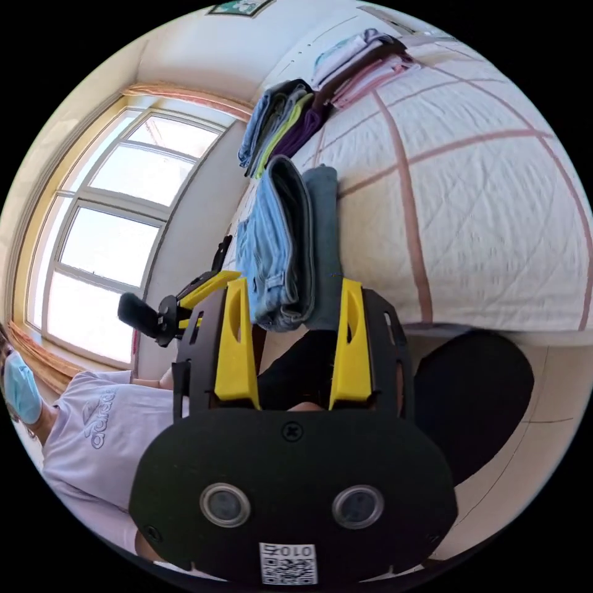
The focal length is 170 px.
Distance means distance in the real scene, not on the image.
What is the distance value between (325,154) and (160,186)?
1.65 meters

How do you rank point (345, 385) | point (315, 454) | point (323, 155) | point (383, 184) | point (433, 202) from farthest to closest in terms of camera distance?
point (323, 155)
point (383, 184)
point (433, 202)
point (345, 385)
point (315, 454)

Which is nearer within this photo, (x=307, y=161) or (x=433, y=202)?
(x=433, y=202)

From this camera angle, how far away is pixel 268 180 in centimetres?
19.9

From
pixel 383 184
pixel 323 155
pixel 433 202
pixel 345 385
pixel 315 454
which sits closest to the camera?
pixel 315 454

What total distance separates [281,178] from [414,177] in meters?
0.18

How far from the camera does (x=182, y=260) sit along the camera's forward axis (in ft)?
3.90

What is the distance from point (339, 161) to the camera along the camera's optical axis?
257 mm

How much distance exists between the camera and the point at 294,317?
0.705 ft

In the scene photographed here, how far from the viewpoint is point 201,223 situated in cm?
124.2

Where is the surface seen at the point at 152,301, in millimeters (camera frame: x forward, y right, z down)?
(1079, -1108, -11)

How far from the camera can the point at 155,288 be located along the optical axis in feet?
3.58

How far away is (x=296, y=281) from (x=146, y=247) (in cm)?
155.8

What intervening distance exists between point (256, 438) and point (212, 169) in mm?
1913

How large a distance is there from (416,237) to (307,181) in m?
0.19

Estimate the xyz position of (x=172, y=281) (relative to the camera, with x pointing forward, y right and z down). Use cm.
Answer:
(115.6, -96.9, -16.2)

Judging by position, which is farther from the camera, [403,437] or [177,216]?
[177,216]

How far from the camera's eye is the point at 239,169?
1.34 m

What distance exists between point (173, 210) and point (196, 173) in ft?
1.43

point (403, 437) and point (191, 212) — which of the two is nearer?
point (403, 437)

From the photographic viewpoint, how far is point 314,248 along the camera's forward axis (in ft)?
0.71

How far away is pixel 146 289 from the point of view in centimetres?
105.0

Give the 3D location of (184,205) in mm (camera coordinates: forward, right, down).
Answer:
(1159, -944, -827)
